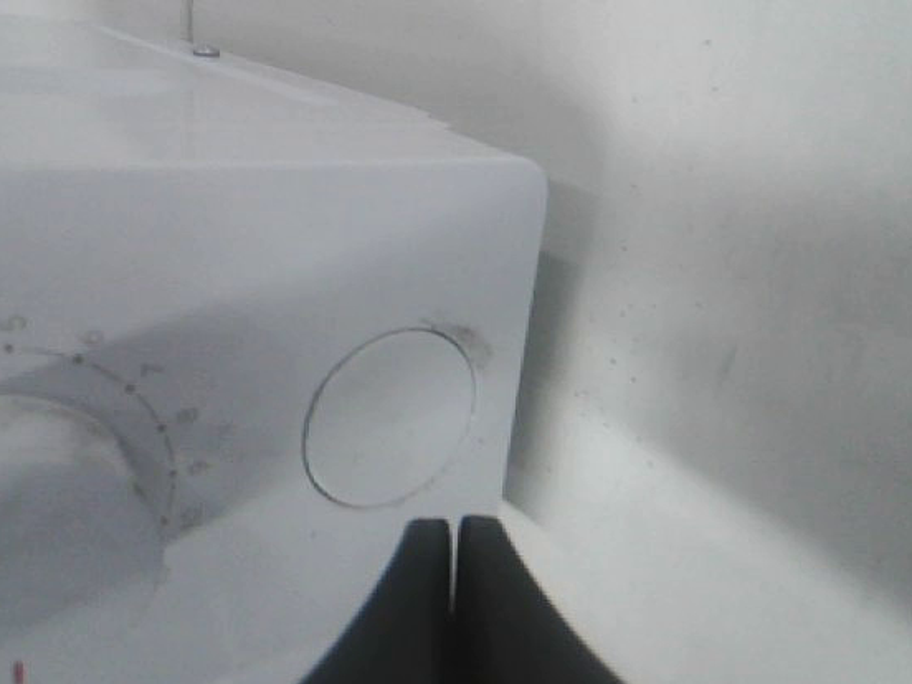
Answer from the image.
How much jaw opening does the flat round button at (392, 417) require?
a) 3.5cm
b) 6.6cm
a) 3.5cm
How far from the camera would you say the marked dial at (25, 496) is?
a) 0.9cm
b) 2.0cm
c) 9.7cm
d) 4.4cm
c) 9.7cm
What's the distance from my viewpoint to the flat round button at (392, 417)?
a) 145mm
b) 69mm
a) 145mm
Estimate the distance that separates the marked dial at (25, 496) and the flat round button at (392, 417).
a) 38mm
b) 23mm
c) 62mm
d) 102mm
c) 62mm
